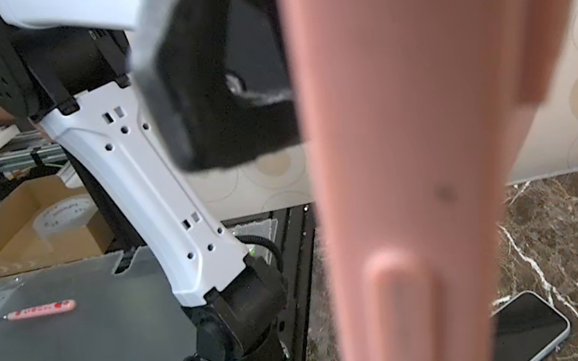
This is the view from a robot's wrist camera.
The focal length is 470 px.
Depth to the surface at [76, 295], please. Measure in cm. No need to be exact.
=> Maybe 81 centimetres.
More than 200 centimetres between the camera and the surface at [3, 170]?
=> No
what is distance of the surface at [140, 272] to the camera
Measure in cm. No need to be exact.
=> Close to 81 centimetres.
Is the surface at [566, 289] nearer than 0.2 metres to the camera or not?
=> No
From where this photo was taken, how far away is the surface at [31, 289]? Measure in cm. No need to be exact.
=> About 86 centimetres.
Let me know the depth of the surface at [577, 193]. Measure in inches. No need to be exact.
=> Estimated at 25 inches.
